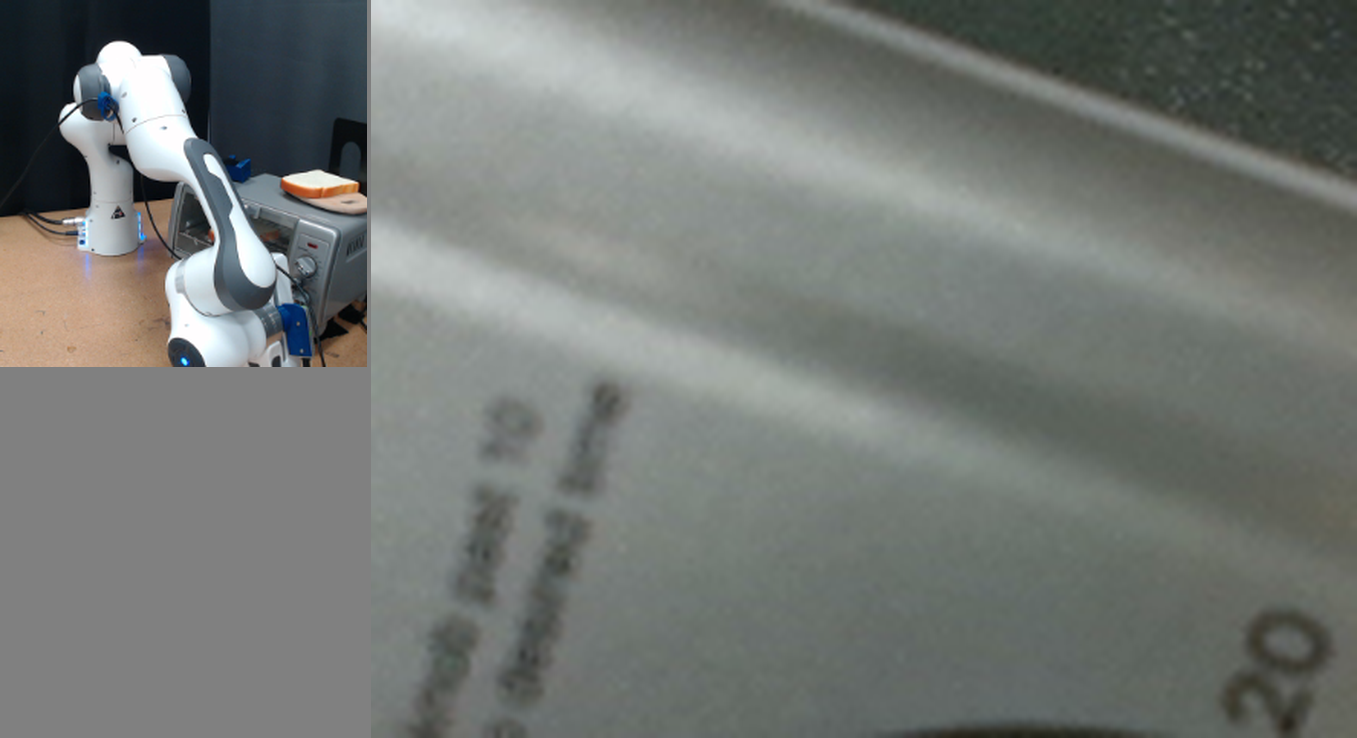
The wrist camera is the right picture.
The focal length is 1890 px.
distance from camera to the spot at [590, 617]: 6.3 centimeters.
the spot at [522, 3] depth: 6.2 centimeters.
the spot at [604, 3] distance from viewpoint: 6.2 centimeters.
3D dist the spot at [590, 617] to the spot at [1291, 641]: 2.3 centimeters.
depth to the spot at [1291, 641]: 6.0 centimeters.
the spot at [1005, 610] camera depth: 6.1 centimeters.
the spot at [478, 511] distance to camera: 6.2 centimeters.
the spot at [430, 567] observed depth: 6.3 centimeters.
